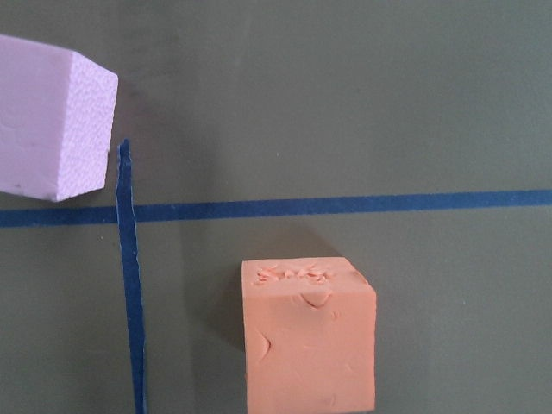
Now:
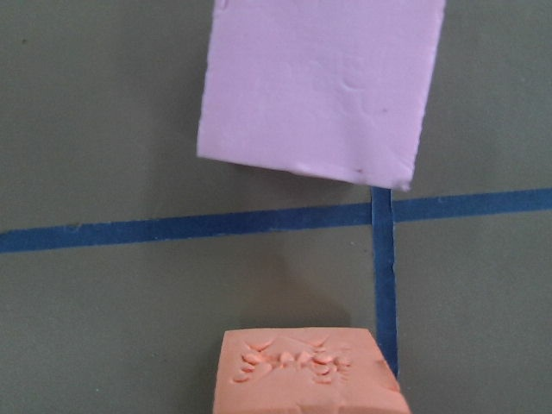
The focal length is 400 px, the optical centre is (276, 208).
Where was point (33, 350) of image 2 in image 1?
out of view
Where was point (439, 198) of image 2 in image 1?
[172, 205]
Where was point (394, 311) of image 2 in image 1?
[139, 292]
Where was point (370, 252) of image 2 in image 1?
[117, 245]
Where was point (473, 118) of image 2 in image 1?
[196, 144]
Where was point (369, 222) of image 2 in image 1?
[115, 222]
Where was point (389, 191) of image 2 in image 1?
[131, 197]
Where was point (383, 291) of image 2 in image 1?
[129, 276]
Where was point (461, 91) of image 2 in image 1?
[185, 123]
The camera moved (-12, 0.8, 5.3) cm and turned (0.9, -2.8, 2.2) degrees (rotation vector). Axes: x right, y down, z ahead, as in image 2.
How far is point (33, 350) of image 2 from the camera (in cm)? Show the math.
Same point in image 1: out of view, so can't triangulate
Estimated depth ≈ 17.7 cm
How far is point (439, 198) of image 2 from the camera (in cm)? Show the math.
Same point in image 1: (172, 205)
Lens distortion: small
Corrected for the turn = (172, 205) rotated by (-0.9, 2.8, -2.2) degrees = (193, 215)
Disparity in x = 193 - 439 = -246 px
Pixels from centre = 193 - 276 = -83 px
Depth = (focal length × move right - pixels from centre × move ahead) / disparity = (400 × (-12) - (-83) × 5.3) / (-246) = (-4800 - (-439.9)) / (-246) = -4360.1 / (-246) = 17.7 cm
